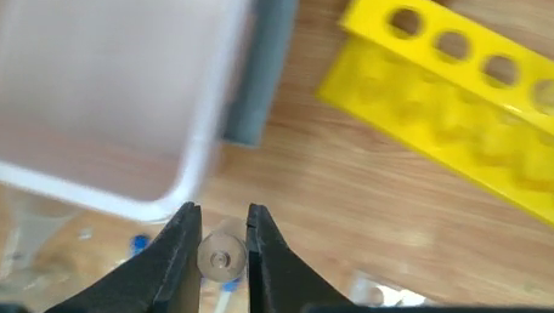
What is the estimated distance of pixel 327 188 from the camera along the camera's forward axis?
0.42m

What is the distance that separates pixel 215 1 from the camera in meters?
0.43

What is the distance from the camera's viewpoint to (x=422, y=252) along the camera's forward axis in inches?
16.01

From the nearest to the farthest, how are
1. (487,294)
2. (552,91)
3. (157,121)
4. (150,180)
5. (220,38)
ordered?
1. (220,38)
2. (552,91)
3. (150,180)
4. (487,294)
5. (157,121)

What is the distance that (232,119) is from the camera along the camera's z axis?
308 mm

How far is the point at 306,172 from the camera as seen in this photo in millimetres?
420

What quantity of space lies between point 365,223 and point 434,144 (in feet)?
0.26

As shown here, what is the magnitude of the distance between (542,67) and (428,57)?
6.5 cm

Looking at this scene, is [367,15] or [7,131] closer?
[367,15]

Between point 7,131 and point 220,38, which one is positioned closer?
point 220,38

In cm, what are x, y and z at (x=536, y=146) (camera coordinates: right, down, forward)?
(17.8, -0.7, 37.0)

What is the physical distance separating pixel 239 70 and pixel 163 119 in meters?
0.15

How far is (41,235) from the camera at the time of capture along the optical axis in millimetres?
430

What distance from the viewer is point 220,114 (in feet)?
0.95

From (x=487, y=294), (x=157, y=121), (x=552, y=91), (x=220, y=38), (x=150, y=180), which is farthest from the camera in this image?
(x=157, y=121)

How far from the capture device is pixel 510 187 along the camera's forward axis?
1.274 feet

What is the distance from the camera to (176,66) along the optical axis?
43.6 cm

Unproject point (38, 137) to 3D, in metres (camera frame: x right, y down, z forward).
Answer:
(-0.196, -0.016, 0.417)

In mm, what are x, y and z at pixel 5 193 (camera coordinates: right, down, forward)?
(-243, 33, 453)

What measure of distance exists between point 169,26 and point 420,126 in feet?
0.73

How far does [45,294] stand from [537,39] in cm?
44.3

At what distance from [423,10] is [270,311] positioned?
0.29m

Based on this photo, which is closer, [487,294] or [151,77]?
[487,294]
